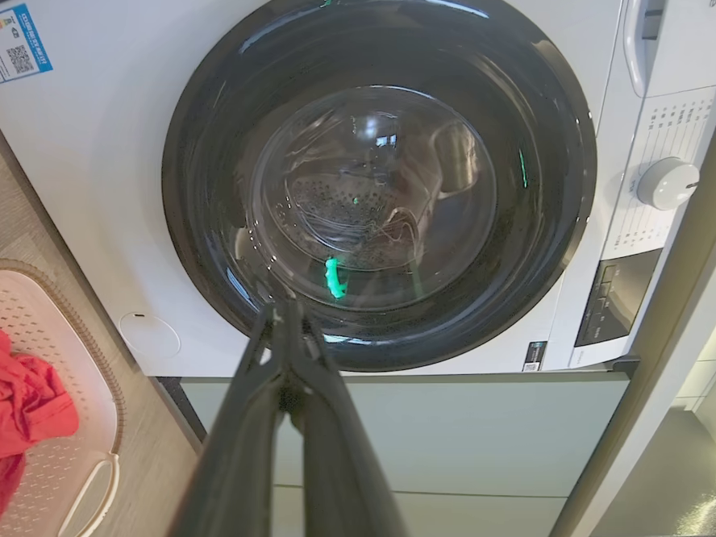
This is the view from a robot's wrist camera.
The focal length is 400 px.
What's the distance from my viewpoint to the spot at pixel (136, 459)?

Approximately 70.1cm.

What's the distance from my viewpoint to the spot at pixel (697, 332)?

Approximately 55.3cm.

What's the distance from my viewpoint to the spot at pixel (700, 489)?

Approximately 128.0cm.

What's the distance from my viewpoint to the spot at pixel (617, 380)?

Approximately 65.0cm.

